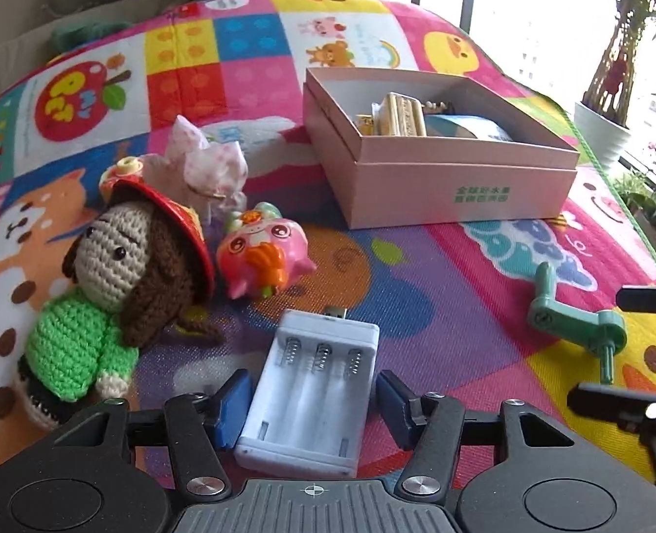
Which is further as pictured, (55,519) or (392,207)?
(392,207)

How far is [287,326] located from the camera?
0.500 ft

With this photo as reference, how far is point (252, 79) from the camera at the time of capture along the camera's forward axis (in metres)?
0.43

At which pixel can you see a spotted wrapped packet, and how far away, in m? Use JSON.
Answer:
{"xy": [208, 163], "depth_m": 0.207}

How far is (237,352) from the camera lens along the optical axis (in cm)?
17.3

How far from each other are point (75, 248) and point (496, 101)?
1.270 feet

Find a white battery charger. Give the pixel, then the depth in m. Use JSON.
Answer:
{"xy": [317, 384], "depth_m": 0.137}

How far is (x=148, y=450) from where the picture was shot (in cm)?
13.0

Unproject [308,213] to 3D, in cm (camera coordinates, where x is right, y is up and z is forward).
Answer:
(-1.3, 3.8, 25.9)

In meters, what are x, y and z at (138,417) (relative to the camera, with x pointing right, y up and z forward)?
(-0.052, -0.041, 0.085)

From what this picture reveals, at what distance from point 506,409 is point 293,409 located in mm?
77

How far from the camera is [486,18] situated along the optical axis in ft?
6.64

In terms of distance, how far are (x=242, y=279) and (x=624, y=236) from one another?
364mm

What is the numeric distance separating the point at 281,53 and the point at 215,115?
137mm

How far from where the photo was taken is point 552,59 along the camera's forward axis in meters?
1.74

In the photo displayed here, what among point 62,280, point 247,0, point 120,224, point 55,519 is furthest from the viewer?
point 247,0

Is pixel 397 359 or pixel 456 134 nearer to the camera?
pixel 397 359

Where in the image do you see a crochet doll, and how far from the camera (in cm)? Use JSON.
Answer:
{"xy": [116, 286], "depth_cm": 14.0}

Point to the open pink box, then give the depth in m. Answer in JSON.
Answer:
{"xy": [438, 188], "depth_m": 0.235}

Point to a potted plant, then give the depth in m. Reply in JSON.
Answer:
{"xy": [606, 130], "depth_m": 1.118}

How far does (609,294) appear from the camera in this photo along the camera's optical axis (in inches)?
8.58

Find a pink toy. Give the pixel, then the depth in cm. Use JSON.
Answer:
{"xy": [262, 257], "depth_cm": 17.5}

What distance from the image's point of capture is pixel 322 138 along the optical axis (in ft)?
0.96
